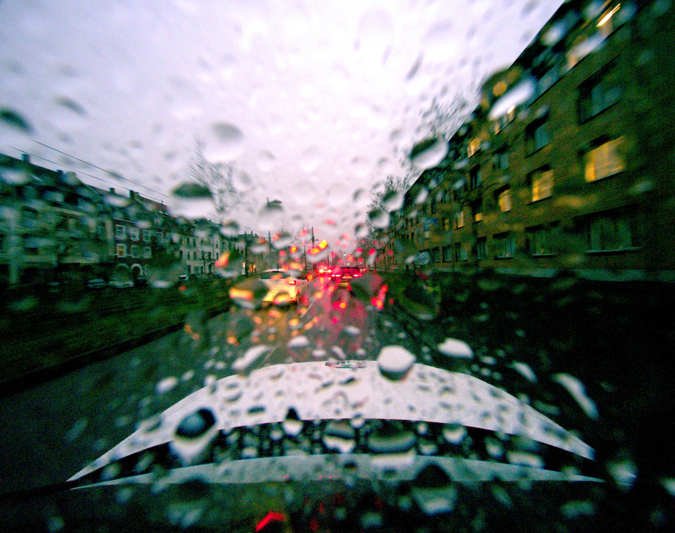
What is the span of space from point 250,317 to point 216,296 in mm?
5742

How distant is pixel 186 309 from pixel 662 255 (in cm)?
1819

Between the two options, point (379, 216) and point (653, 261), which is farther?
point (379, 216)

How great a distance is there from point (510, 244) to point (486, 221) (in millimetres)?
3290

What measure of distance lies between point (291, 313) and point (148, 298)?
479 inches

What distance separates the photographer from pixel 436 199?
8.69 metres

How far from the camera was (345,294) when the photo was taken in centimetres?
1296

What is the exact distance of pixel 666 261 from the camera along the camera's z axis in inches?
387

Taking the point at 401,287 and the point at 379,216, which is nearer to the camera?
the point at 401,287

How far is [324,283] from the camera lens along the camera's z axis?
13.0m

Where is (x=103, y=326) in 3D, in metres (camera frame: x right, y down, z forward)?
(-6.40, 1.62, 6.77)

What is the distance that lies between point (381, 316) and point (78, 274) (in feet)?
153

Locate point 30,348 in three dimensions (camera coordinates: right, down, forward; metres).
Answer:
(-6.23, 1.65, 5.04)

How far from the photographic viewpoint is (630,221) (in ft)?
38.0

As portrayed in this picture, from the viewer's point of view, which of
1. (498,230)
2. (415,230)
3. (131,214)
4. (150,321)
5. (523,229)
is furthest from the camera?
(131,214)

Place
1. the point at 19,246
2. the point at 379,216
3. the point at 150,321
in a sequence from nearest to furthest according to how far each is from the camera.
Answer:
the point at 150,321, the point at 379,216, the point at 19,246

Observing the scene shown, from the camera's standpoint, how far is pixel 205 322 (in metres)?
7.53

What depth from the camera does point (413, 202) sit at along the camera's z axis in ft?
29.1

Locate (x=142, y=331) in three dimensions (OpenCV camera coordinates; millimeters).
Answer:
(-4624, 1515, 5834)

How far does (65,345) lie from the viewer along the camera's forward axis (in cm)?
484

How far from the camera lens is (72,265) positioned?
3456 cm

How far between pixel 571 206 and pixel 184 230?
30623 mm

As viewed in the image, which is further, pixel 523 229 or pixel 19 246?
pixel 19 246
